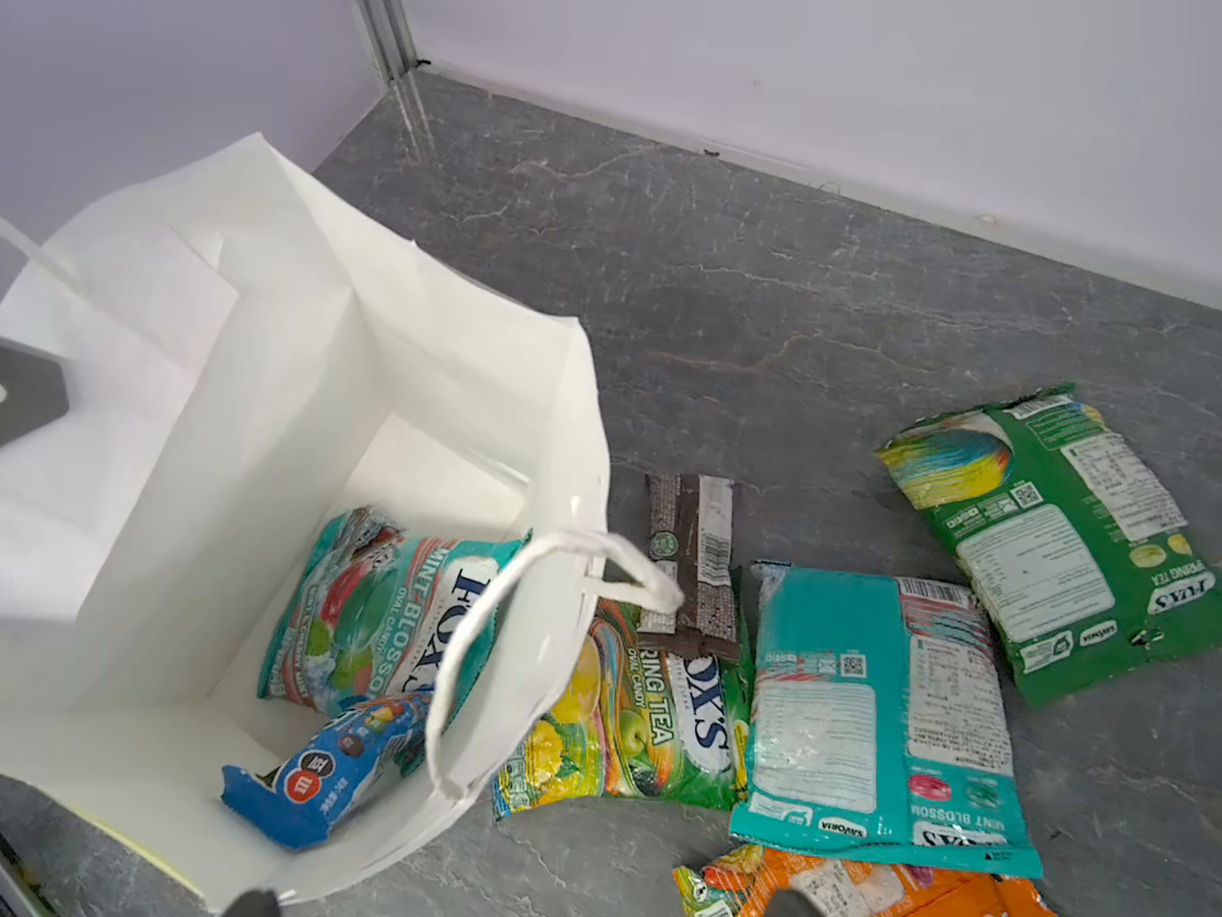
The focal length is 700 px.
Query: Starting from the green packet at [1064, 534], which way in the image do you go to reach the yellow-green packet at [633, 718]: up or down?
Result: down
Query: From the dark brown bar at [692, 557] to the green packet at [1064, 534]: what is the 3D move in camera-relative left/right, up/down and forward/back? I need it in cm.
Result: 19 centimetres to the right; 1 centimetre up; 4 centimetres back
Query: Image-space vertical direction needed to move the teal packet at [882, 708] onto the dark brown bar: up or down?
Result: up
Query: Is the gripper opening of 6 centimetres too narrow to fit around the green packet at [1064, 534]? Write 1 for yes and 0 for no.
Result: 1
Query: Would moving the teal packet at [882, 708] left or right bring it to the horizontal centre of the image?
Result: left
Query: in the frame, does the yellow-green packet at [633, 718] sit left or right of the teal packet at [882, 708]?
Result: left
